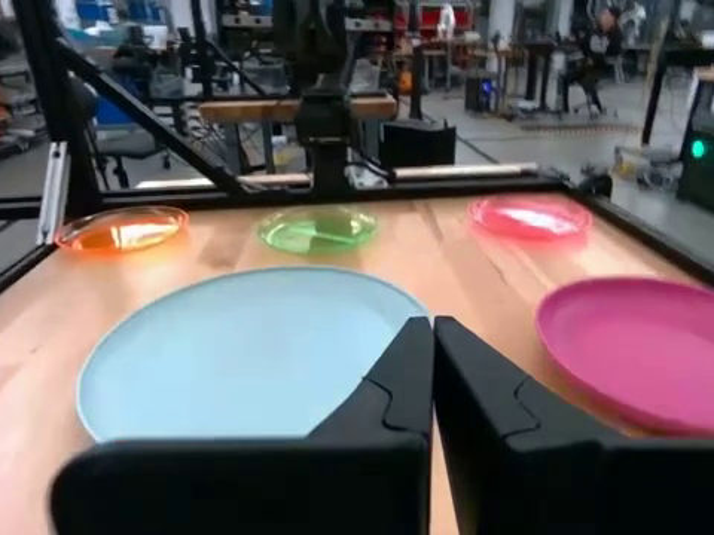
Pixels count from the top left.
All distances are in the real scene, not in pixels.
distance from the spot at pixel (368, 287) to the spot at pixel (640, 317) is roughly 241 mm
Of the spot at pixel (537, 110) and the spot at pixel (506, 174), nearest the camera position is the spot at pixel (506, 174).
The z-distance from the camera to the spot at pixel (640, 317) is 407 mm.
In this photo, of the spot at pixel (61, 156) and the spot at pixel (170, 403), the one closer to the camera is the spot at pixel (170, 403).
